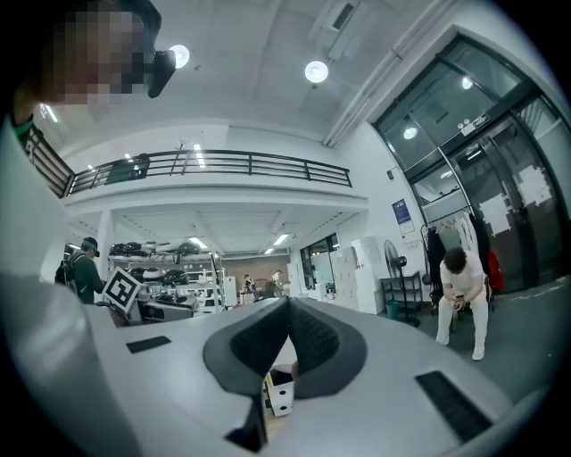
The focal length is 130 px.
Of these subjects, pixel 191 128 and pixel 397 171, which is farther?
pixel 191 128

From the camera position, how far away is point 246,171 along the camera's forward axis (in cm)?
258.6

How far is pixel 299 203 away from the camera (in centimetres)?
247.5

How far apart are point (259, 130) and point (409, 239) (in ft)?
15.20

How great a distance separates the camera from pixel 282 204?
7.925ft

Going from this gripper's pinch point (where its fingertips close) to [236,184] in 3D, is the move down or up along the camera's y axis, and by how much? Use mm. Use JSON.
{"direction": "up", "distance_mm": 835}

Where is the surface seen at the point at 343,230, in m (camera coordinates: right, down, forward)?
(1.725, -0.014, 4.090)

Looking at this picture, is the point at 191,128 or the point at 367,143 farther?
the point at 191,128

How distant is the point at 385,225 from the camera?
8.935 feet

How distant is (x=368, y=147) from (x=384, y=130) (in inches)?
31.47

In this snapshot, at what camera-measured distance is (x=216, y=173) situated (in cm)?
234.2

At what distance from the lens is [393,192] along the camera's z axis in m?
2.50

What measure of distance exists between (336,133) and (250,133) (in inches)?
102.88

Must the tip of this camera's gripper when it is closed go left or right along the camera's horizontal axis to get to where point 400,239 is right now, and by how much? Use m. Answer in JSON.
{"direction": "right", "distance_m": 2.380}

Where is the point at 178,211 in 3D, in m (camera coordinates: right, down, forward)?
(-2.462, -0.432, 2.532)

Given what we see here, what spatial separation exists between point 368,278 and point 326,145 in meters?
4.20

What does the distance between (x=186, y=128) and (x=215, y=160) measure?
308.3 centimetres

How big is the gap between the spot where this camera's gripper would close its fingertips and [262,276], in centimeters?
667.1

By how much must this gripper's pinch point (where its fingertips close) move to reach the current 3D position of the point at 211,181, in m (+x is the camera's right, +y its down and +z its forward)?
(-1.253, -0.869, 1.869)

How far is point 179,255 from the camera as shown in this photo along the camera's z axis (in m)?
1.66

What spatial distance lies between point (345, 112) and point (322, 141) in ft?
4.04

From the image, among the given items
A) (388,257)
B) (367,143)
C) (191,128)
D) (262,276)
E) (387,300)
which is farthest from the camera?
(262,276)

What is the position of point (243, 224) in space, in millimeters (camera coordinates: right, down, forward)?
(-1275, -187, 3678)

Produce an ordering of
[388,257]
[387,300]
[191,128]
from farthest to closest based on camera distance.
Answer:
[191,128] → [387,300] → [388,257]

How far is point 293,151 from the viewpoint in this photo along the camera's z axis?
11.078ft

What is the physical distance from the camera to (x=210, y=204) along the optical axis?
2.01 meters
